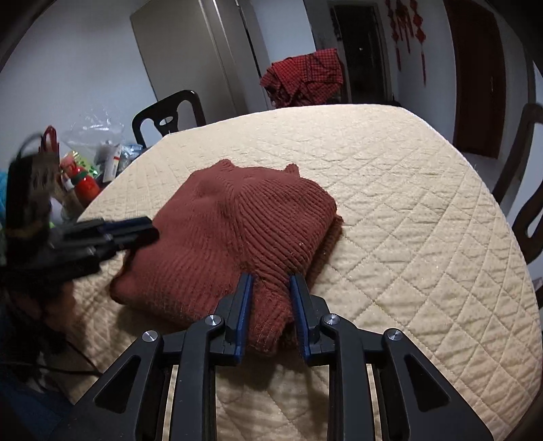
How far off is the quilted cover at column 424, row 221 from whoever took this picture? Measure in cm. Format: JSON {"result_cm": 16.0}
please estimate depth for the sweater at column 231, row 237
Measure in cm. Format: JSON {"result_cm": 14.2}
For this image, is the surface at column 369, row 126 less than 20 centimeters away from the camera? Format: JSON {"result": false}
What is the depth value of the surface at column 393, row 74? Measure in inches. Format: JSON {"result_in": 82.9}
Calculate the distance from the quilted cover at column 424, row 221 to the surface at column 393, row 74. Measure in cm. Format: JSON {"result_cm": 348.7}
